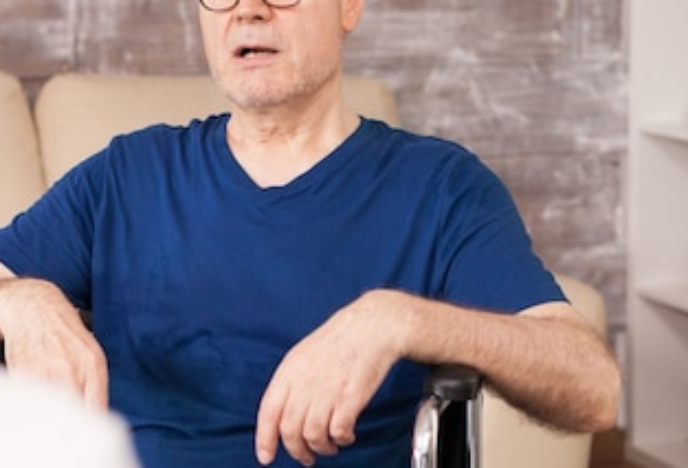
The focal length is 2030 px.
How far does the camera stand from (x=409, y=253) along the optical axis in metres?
2.18

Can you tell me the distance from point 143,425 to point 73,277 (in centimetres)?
19

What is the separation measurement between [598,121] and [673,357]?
515mm

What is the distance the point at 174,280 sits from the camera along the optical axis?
7.23 feet

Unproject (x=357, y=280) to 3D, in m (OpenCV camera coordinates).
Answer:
(0.01, 0.05, 2.17)

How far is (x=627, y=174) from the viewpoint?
4.25 m

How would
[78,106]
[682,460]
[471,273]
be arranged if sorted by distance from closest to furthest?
[471,273], [78,106], [682,460]

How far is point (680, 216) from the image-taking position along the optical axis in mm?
4251

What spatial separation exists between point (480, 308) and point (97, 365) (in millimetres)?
418

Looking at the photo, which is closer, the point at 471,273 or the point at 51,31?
the point at 471,273

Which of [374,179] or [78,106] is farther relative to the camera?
[78,106]

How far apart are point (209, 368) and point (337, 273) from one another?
0.56 ft

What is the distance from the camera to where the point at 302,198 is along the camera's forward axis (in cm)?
223

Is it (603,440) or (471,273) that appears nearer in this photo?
(471,273)

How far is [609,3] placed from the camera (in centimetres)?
420

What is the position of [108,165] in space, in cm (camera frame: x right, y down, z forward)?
(-27, -8, 229)

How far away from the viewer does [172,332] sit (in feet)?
7.19

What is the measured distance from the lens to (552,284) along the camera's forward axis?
2.10m

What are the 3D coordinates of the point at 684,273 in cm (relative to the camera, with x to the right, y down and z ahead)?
(71, 8, 427)

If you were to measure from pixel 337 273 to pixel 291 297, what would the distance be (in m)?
0.06

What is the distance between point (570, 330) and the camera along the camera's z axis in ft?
6.63

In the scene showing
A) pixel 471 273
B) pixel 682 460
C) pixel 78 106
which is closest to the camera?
pixel 471 273

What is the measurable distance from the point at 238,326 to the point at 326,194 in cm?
18
